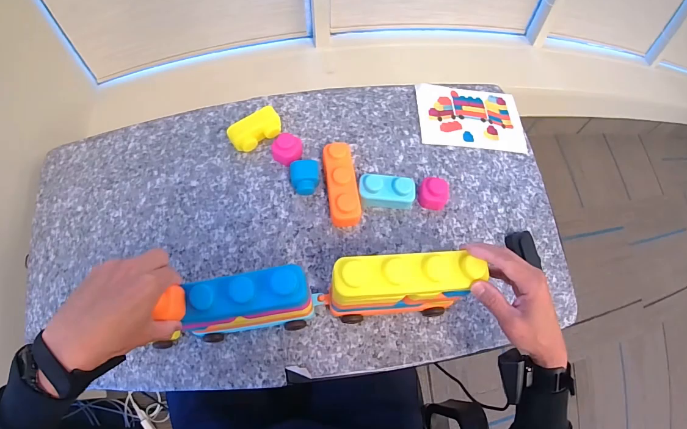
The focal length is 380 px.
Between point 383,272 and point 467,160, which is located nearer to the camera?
point 383,272

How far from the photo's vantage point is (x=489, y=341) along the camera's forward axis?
0.531 meters

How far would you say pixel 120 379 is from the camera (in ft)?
1.566

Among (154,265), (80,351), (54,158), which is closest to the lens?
(80,351)

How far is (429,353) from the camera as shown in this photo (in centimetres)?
52.1

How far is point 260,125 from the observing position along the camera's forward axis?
61.3cm

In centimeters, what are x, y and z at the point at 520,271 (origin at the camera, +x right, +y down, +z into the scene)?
(19.4, 5.8, 37.4)

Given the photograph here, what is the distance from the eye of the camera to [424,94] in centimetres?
69.1

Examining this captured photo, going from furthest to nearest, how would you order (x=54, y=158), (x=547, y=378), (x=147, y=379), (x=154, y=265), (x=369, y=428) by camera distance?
(x=54, y=158)
(x=369, y=428)
(x=147, y=379)
(x=547, y=378)
(x=154, y=265)

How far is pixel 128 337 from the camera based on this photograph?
0.923 ft

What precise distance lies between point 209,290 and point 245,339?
17.3cm

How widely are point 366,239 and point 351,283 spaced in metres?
0.197

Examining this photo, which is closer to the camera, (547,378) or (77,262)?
(547,378)

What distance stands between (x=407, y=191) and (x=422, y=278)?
203 millimetres

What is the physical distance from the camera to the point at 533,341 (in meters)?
0.368

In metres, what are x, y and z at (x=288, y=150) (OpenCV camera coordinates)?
(-0.087, -0.103, 0.592)

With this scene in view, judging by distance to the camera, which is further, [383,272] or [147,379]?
[147,379]

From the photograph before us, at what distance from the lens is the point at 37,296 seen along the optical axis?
0.517 metres

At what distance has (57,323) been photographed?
24.1cm

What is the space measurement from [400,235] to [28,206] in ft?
3.002

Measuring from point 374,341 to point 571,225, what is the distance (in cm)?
135.9

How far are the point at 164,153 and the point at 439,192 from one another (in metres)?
0.482

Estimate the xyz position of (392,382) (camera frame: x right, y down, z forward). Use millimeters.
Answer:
(100, 321, 670)
